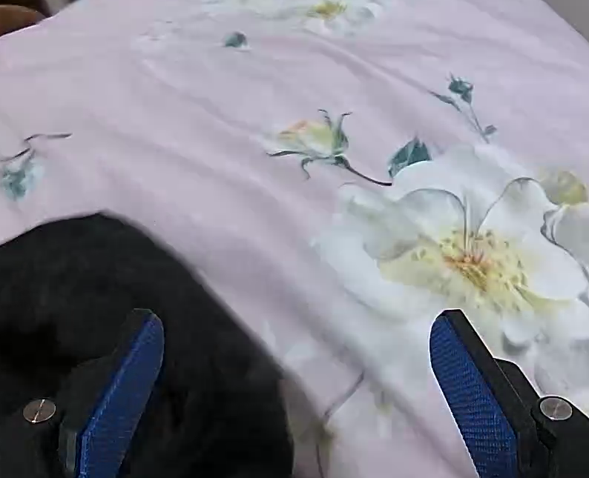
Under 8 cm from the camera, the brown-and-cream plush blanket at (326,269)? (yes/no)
There isn't a brown-and-cream plush blanket in this view.
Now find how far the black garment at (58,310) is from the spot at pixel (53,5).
About 213.8 cm.
